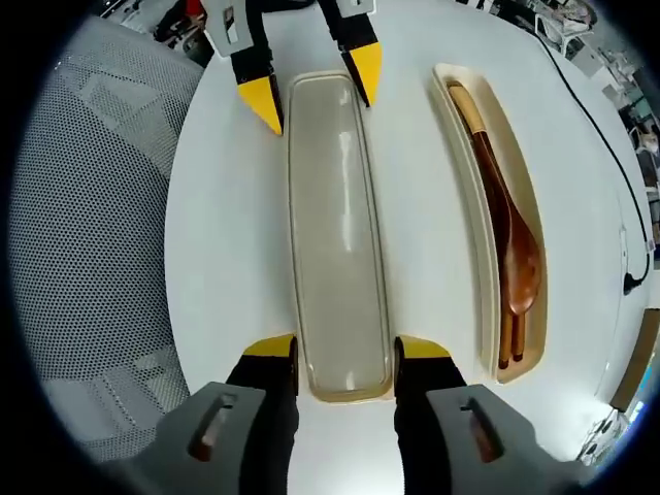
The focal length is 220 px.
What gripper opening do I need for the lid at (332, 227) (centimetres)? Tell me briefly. 5.3 cm wide.
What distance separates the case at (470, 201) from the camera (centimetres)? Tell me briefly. 12.1 cm from the camera.
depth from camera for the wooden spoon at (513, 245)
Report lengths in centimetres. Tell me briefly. About 10.3 cm.
